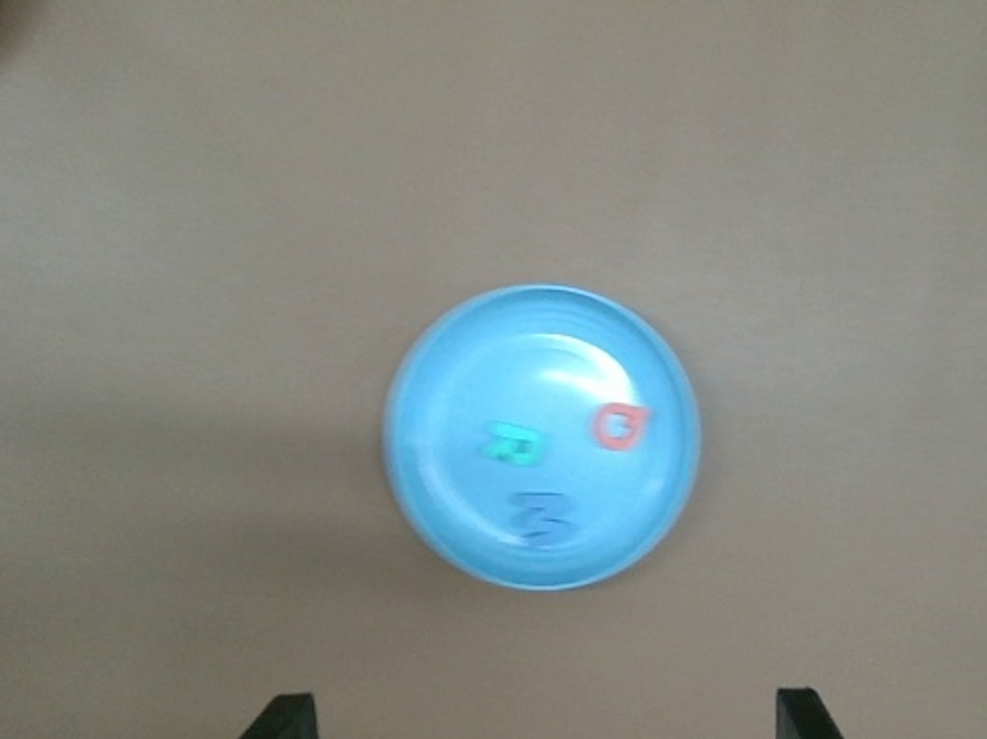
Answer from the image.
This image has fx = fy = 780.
Looking through the camera, the blue plate at (x=540, y=413) is about 20.5 in away.
The blue plate at (x=540, y=413) has a width of 8.0 in.
